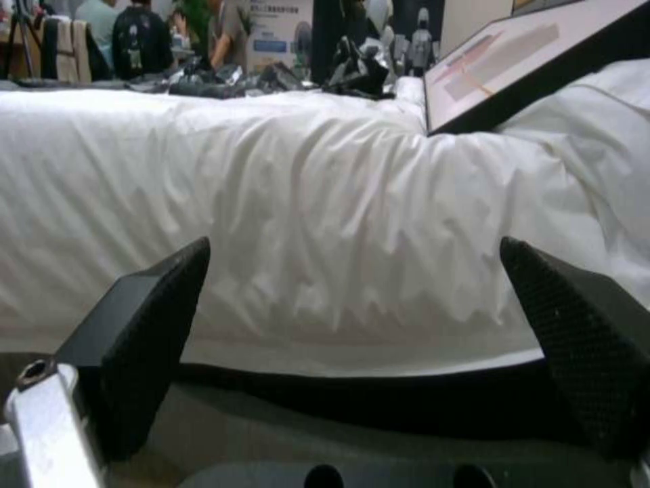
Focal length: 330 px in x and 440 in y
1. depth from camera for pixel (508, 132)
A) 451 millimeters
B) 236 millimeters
A
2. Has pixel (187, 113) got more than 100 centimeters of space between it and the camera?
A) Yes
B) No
B
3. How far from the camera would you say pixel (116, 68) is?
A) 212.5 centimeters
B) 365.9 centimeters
A
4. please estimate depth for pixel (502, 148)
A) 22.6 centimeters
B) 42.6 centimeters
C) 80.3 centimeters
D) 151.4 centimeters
B
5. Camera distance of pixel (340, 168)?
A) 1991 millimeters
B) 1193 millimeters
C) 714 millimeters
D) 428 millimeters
D
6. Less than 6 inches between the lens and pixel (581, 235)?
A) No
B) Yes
A
